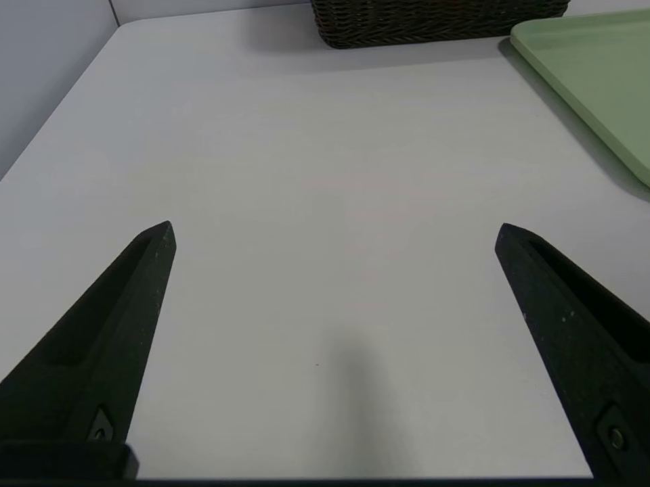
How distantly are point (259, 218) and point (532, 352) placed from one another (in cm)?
16.4

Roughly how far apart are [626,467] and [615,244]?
19.6 centimetres

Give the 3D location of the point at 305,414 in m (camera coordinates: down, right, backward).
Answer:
(0.071, -0.009, -0.182)

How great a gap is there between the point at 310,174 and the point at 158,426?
18.3 cm

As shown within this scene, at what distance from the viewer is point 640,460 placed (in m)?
0.073

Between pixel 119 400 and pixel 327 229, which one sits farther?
pixel 327 229

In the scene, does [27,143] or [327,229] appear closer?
[327,229]

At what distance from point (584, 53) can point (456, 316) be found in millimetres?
322

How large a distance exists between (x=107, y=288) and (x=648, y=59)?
1.508 feet

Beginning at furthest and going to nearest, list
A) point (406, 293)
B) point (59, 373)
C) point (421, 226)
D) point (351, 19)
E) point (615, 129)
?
point (351, 19)
point (615, 129)
point (421, 226)
point (406, 293)
point (59, 373)

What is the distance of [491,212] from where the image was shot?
263 mm

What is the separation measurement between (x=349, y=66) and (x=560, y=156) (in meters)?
0.210

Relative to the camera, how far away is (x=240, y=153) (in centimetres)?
32.3

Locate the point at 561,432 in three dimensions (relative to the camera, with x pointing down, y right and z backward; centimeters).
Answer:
(7.3, 9.1, -17.2)

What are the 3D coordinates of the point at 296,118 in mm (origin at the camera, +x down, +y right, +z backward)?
(-101, -23, -353)

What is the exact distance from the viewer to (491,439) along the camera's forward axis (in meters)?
0.171

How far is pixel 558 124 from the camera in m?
0.324

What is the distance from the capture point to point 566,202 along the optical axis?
0.265m

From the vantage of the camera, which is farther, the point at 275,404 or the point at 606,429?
the point at 275,404

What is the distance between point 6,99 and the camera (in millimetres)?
356

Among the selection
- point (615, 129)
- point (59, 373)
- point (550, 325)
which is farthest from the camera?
point (615, 129)

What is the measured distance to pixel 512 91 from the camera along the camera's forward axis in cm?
36.2

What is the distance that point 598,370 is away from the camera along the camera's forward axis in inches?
3.26
